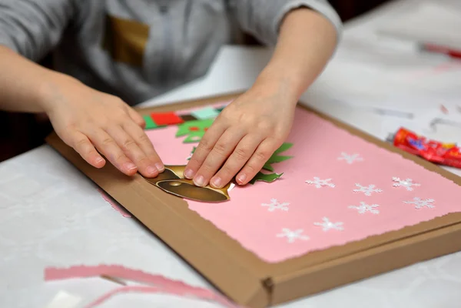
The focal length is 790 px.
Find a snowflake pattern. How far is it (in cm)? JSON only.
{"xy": [421, 202], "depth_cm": 72.0}
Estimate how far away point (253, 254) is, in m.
0.64
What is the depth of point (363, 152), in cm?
81.3
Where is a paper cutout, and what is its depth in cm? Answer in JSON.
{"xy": [187, 186], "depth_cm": 73.2}
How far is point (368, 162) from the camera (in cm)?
79.0
